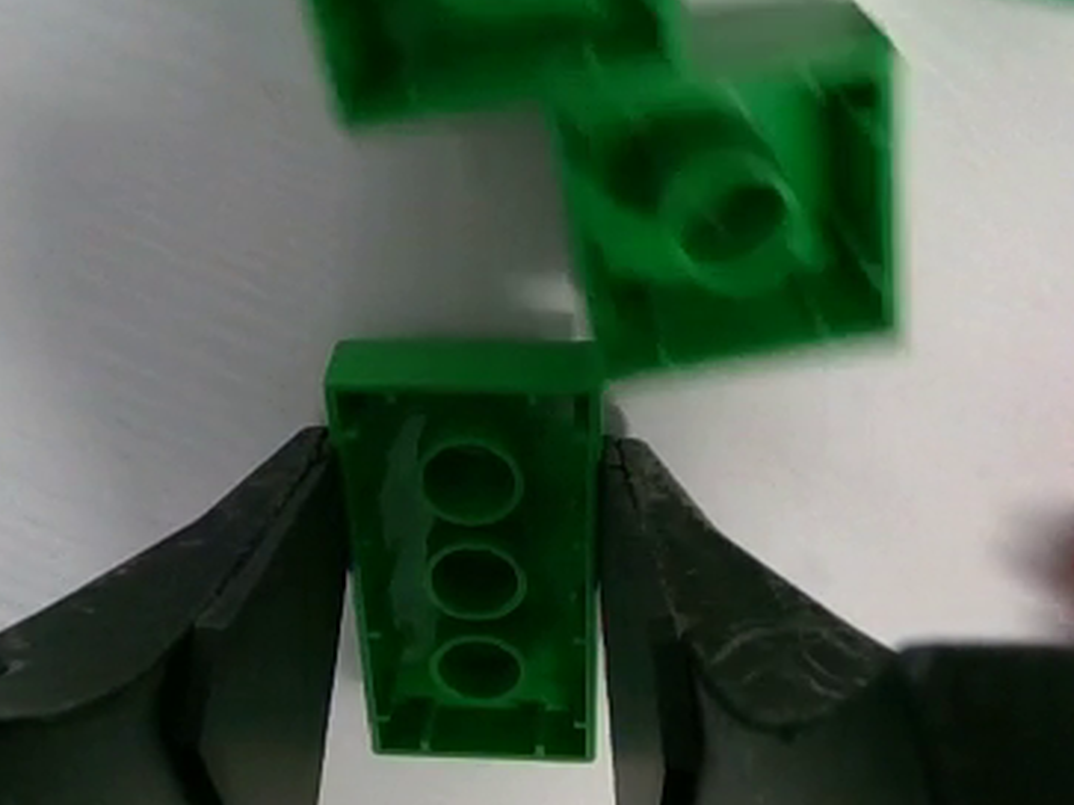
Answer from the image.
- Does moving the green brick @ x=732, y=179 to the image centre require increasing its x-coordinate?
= no
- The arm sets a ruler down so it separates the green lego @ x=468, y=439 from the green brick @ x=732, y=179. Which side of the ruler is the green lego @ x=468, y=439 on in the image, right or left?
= left
